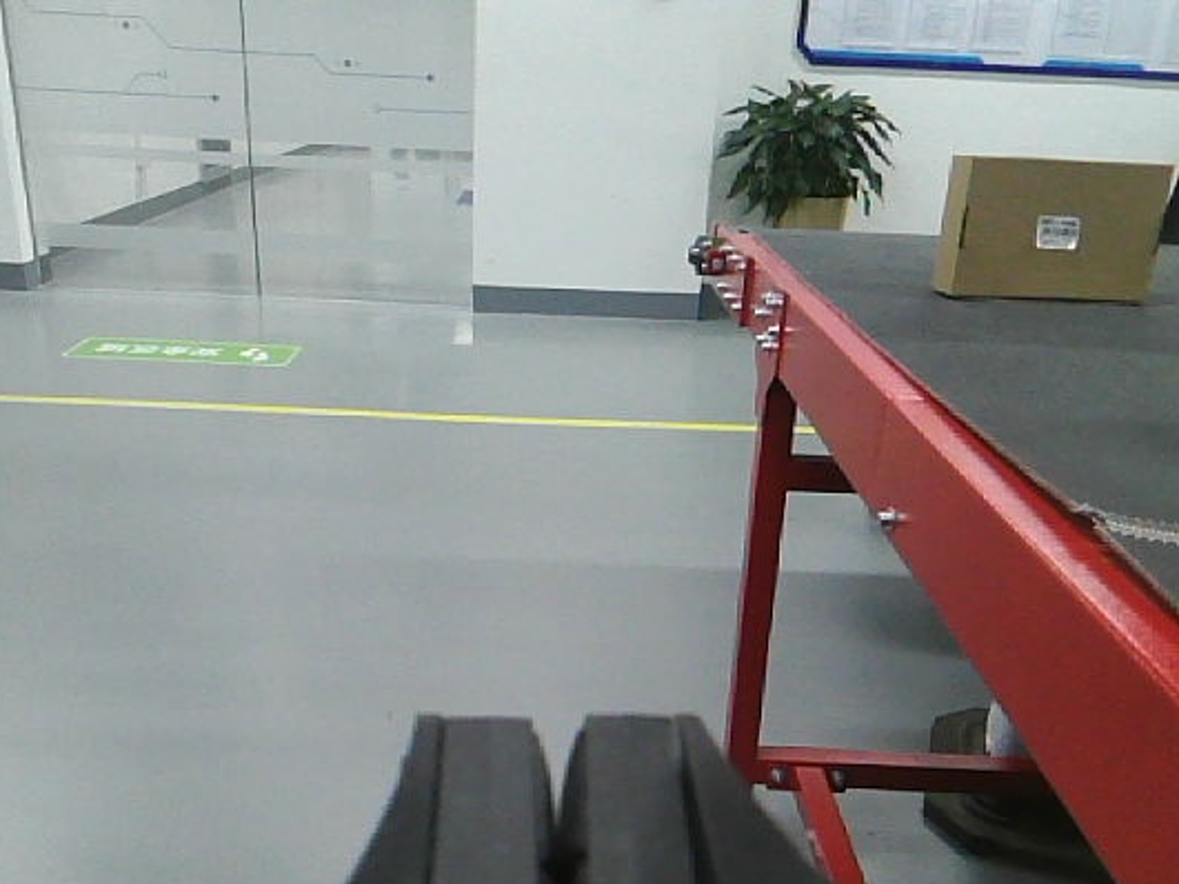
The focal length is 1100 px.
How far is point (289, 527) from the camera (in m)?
2.411
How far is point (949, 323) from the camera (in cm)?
111.9
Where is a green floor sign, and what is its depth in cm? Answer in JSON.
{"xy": [225, 354], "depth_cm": 367.1}
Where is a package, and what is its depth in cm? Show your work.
Position in the image: (1033, 227)
Edges: (1051, 295), (1057, 160)
Size in pixels = sqrt((1057 - 1051)**2 + (295 - 160)**2) = 135 px
Actual size ~ 14.7 cm
Depth = focal length * actual size / size in pixels = 1100 * 14.7 / 135 = 119.8 cm
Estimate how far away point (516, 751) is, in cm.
11.2
